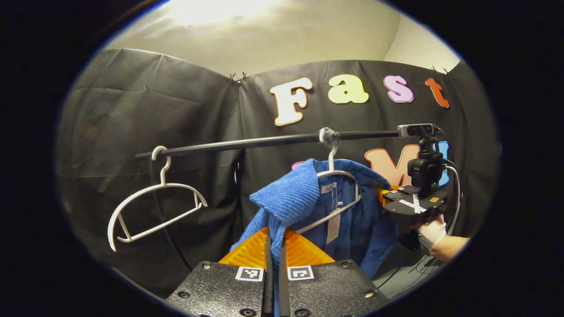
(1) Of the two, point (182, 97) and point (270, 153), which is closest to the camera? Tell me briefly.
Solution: Closer: point (182, 97)
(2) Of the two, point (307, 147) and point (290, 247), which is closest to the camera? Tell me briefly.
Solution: Closer: point (290, 247)
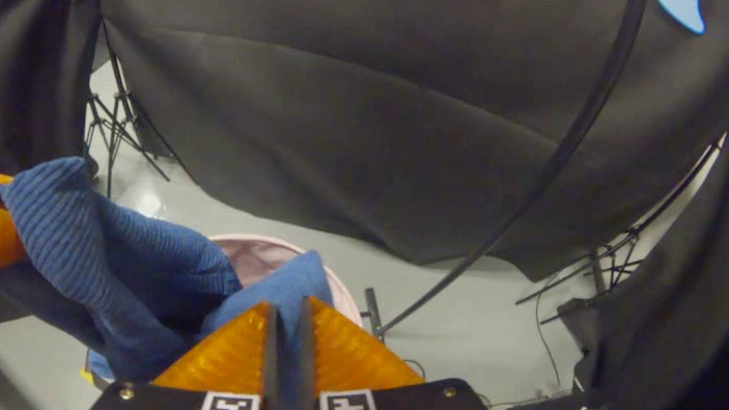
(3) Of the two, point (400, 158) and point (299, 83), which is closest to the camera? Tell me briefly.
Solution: Closer: point (299, 83)
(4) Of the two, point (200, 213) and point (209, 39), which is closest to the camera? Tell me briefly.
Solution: Closer: point (209, 39)
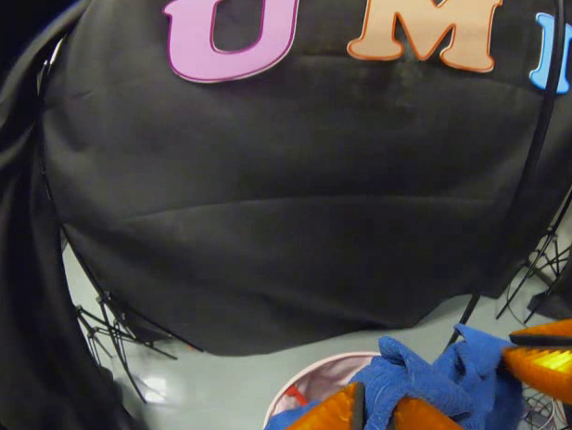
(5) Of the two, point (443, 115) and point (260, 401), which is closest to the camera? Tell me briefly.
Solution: Closer: point (443, 115)
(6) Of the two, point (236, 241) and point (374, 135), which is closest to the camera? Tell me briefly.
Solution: Closer: point (374, 135)
